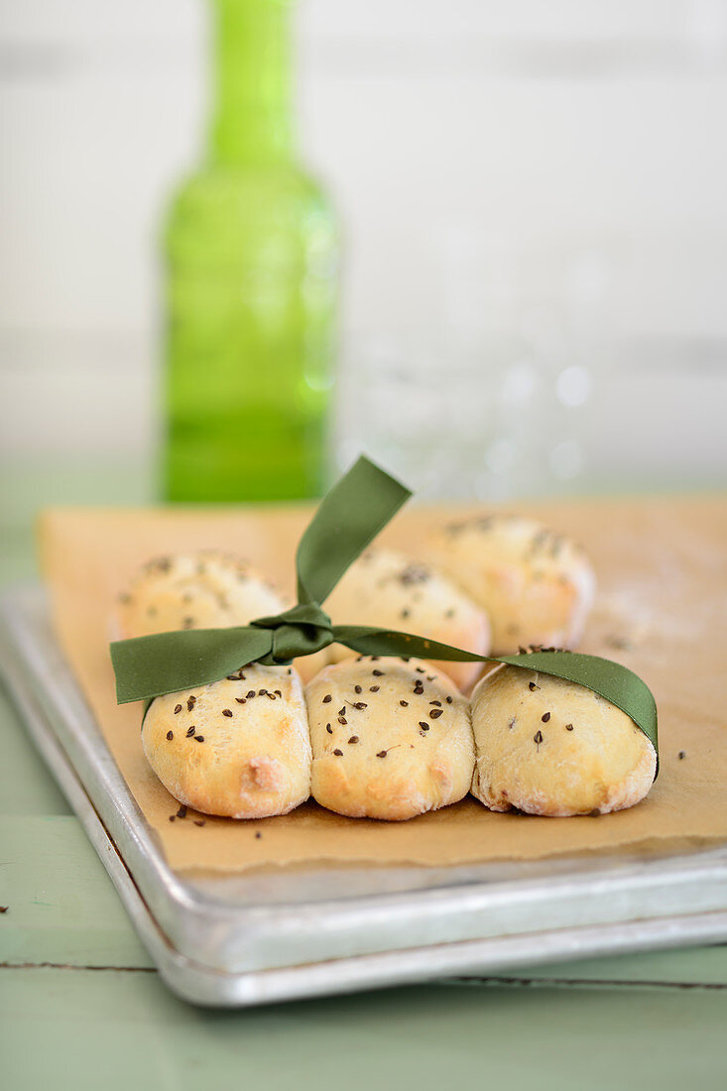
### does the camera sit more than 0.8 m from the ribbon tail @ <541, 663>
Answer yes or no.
No.

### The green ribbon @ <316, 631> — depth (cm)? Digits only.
55.0

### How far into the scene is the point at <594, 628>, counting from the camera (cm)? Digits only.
68.6

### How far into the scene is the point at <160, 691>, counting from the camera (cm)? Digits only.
52.9

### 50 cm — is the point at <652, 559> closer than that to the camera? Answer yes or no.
No.

